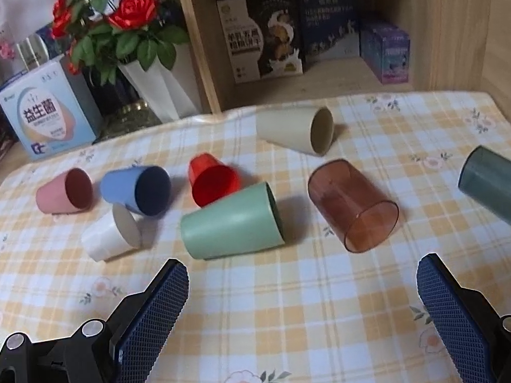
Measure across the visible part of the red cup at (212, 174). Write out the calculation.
Physical span ≈ 5.5 cm
Opposite edges: (191, 185), (230, 167)
Span in pixels = √((230 − 191)² + (185 − 167)²) = 43 px
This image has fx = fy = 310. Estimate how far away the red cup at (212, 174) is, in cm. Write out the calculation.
Depth = focal length × physical span ÷ span in pixels = 310 × 5.5 ÷ 43 = 39.7 cm
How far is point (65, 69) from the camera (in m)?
0.53
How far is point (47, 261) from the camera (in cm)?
35.8
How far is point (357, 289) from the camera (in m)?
0.30
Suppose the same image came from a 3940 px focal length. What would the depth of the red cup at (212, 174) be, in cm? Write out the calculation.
Depth = focal length × physical span ÷ span in pixels = 3940 × 5.5 ÷ 43 = 504.0 cm
